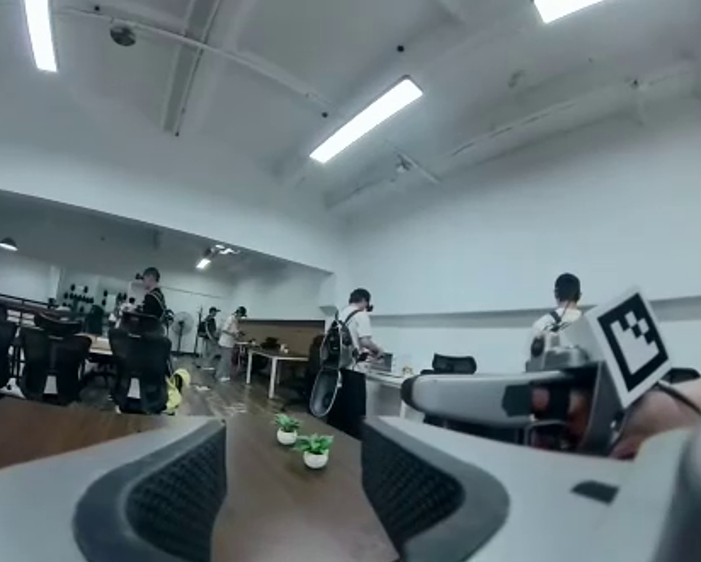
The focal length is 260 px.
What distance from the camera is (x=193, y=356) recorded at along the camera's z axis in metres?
4.811

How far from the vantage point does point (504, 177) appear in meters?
2.529

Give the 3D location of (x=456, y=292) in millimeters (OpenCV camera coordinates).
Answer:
(1146, 114, 2761)

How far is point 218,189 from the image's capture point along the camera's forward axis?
2.900 metres

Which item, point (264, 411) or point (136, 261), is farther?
point (136, 261)

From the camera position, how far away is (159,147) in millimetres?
2403

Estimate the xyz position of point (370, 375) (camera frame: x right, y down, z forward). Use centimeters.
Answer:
(23.6, 102.8, 274.2)

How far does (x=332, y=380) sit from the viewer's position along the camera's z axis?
8.540 ft

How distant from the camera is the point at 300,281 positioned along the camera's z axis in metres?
5.328

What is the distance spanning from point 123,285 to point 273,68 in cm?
450.2

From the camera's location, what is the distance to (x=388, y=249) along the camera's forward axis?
3.486m

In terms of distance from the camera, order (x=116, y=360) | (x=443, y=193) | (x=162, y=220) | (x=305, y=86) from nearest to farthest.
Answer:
(x=116, y=360), (x=305, y=86), (x=162, y=220), (x=443, y=193)

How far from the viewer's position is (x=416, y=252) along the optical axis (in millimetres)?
3183

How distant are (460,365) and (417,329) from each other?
3.776 feet

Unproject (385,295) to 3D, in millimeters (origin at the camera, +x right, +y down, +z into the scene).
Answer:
(458, 187, 3396)

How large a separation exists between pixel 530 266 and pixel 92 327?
5413mm

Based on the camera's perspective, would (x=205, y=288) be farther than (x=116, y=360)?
Yes

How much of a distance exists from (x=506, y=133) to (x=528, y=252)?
3.855ft

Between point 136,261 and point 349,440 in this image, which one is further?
point 136,261

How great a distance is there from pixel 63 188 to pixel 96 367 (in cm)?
278.9

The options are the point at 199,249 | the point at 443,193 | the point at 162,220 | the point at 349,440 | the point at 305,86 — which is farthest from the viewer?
the point at 199,249

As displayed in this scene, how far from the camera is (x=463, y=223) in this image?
2810 millimetres

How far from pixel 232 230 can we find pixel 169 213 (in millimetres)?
804
